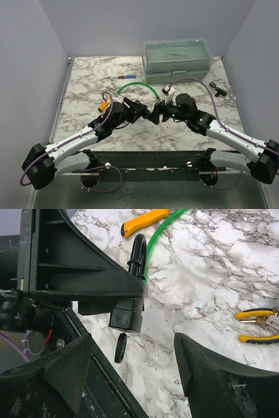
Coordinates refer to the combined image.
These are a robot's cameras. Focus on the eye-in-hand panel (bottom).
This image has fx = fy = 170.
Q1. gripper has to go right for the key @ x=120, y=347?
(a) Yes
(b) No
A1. b

